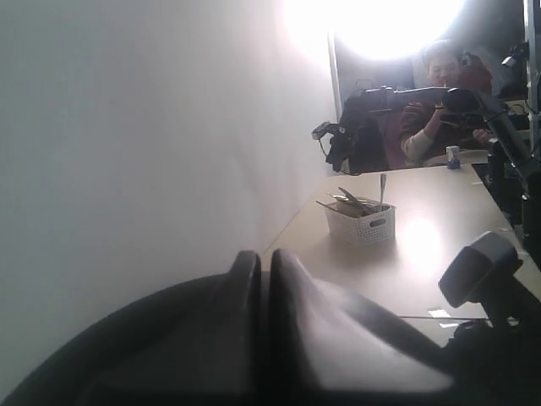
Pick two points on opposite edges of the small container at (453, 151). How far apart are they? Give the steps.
Real size ≈ 8.6 cm
Edges: (452, 145), (454, 168)
Size in the image = √((454 - 452)² + (168 - 145)²) = 23 px
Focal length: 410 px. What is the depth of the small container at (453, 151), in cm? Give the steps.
Depth = focal length × real size / size in the image = 410 × 8.6 / 23 = 153.3 cm
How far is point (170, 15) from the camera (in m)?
0.769
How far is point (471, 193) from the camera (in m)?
1.248
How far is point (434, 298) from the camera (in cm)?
77.6
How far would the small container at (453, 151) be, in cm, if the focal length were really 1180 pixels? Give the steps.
Depth = focal length × real size / size in the image = 1180 × 8.6 / 23 = 441.2 cm
